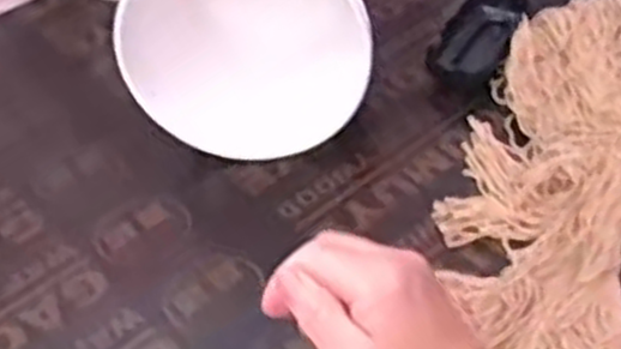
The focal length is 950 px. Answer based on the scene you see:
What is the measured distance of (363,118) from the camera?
0.706 meters

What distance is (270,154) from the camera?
67.7cm

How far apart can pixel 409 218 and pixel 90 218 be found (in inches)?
8.55

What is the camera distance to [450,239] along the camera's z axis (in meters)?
0.599

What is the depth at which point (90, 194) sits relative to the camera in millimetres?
679

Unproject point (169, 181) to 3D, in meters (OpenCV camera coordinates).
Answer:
(-0.098, 0.006, 0.682)

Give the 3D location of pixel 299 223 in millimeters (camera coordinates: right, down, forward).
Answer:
(-7, 33, 631)

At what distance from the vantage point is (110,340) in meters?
0.582

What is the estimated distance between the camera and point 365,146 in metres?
0.681

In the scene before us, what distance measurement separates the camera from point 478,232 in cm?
59.9

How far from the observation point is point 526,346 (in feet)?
1.711

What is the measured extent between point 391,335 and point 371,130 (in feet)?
0.952

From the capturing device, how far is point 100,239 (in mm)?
645

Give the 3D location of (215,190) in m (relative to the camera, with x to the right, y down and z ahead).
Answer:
(-0.065, 0.011, 0.669)
